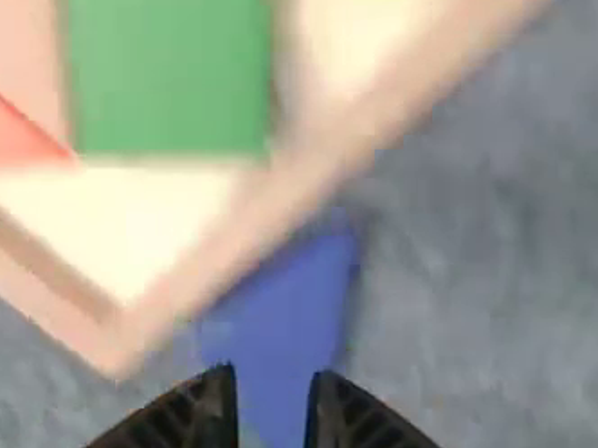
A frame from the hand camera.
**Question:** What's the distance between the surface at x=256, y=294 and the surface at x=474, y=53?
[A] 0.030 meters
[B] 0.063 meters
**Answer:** B

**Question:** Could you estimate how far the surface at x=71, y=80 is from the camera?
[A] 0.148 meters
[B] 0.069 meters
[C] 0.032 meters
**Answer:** A

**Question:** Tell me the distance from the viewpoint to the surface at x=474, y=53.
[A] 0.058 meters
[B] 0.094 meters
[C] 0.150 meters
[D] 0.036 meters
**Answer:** C

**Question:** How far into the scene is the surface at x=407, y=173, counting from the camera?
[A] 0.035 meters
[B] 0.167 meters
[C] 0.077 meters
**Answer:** B

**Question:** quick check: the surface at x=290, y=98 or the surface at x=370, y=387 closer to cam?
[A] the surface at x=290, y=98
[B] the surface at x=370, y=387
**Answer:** A

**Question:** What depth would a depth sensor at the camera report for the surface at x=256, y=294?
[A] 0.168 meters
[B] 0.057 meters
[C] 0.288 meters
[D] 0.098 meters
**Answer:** A

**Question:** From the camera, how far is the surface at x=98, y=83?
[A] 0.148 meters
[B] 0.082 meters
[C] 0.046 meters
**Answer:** A

